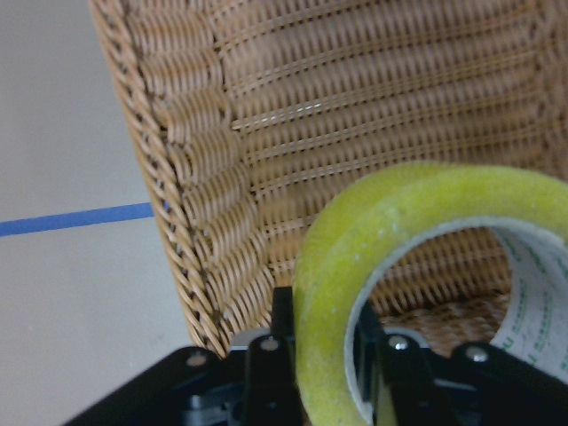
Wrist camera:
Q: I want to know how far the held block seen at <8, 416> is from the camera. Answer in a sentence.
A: I can't tell, because I don't see any held block.
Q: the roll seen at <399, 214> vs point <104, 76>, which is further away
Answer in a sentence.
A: In terms of distance to the camera, between the roll seen at <399, 214> and point <104, 76> the larger belongs to point <104, 76>.
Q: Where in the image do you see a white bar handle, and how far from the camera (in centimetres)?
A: I can't answer that: there isn't a white bar handle in the photo.
